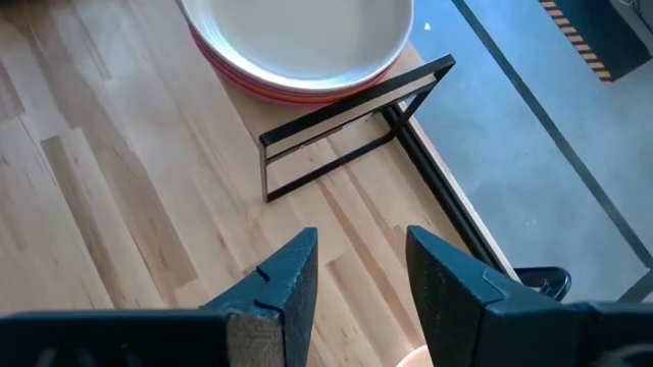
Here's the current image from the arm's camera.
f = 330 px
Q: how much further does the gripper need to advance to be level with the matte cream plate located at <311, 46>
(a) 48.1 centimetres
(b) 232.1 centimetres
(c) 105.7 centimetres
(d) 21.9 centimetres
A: (d) 21.9 centimetres
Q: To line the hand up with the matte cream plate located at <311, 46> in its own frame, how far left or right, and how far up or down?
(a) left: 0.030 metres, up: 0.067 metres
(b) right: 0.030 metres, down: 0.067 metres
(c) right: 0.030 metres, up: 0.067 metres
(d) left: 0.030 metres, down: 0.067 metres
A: (a) left: 0.030 metres, up: 0.067 metres
